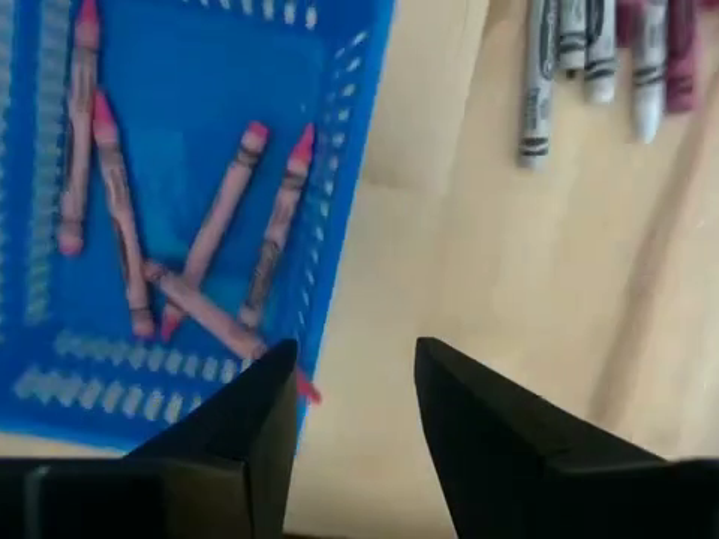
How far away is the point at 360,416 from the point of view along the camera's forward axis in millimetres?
212

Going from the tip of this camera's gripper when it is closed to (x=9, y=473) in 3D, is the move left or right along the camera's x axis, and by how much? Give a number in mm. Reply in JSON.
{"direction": "left", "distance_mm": 26}

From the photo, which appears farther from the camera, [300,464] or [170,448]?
[300,464]

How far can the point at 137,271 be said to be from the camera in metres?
0.179

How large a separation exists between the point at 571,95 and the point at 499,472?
6.24 inches

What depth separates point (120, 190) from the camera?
172mm

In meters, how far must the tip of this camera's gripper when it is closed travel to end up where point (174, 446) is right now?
0.056

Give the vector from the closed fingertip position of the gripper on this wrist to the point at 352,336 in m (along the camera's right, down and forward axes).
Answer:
(-0.004, 0.008, 0.093)

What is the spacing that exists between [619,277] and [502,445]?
16.3 cm

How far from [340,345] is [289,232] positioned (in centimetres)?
5.3

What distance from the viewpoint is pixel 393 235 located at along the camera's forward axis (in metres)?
0.193

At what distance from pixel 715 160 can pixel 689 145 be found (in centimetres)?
1.2

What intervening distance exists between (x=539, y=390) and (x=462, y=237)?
7.7cm

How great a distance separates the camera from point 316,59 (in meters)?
0.173

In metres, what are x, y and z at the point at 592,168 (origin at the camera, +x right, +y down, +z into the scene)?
(0.088, -0.039, 0.193)

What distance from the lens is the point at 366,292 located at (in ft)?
0.649

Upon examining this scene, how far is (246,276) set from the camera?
188 millimetres

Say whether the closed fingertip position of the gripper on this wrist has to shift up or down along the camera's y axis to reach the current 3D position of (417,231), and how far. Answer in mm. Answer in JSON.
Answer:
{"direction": "up", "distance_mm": 34}

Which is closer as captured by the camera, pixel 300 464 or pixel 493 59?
pixel 493 59

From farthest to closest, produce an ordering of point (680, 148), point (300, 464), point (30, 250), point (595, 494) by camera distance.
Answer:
point (300, 464)
point (680, 148)
point (30, 250)
point (595, 494)

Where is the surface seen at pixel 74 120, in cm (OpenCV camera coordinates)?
(-10.1, -5.3, 16.3)

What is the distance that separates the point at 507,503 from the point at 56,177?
0.176 meters

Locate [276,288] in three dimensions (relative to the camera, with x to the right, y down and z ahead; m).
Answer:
(-0.032, 0.007, 0.186)

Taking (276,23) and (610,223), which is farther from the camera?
(610,223)

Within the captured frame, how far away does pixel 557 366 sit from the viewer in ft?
0.700

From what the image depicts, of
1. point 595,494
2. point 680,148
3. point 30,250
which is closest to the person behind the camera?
point 595,494

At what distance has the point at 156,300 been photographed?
186 mm
